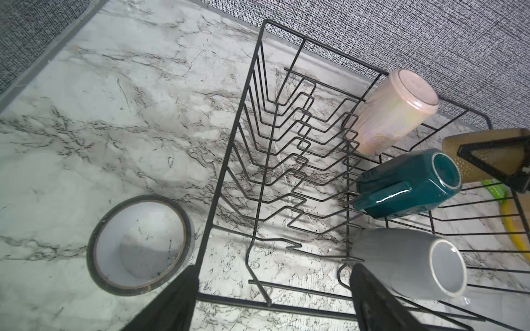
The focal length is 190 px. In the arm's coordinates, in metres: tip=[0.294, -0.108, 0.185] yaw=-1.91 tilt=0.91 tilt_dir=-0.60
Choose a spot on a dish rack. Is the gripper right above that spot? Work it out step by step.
Dish rack: at (289, 148)
Going straight down, the gripper lands at: (231, 260)
Gap right in the image: about 0.092 m
Gap up in the image: about 0.172 m
Image right, in the arm's axes = (cos(yaw), sin(yaw)) = (cos(-1.91), sin(-1.91)) = (-0.333, -0.943)
Image up, in the arm's axes = (-sin(yaw), cos(yaw)) = (0.943, -0.333)
Move = gap right * image right + gap up * image up = 0.092 * (-0.333, -0.943) + 0.172 * (0.943, -0.333) = (0.132, -0.144) m
Goal = tip + move = (0.294, -0.108) + (0.132, -0.144) = (0.426, -0.252) m
Length of the move = sqrt(0.132^2 + (-0.144)^2) = 0.195 m
Lined up (within 0.02 m)? 0.195 >= 0.02, so no
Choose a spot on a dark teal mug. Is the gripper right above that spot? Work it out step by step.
Dark teal mug: at (403, 187)
Going straight down, the gripper lands at: (231, 260)
Gap right in the image: about 0.197 m
Gap up in the image: about 0.079 m
Image right, in the arm's axes = (cos(yaw), sin(yaw)) = (cos(-1.91), sin(-1.91)) = (-0.333, -0.943)
Image up, in the arm's axes = (-sin(yaw), cos(yaw)) = (0.943, -0.333)
Move = gap right * image right + gap up * image up = 0.197 * (-0.333, -0.943) + 0.079 * (0.943, -0.333) = (0.009, -0.212) m
Goal = tip + move = (0.294, -0.108) + (0.009, -0.212) = (0.303, -0.320) m
Length of the move = sqrt(0.009^2 + (-0.212)^2) = 0.212 m
Lined up (within 0.02 m)? 0.212 >= 0.02, so no
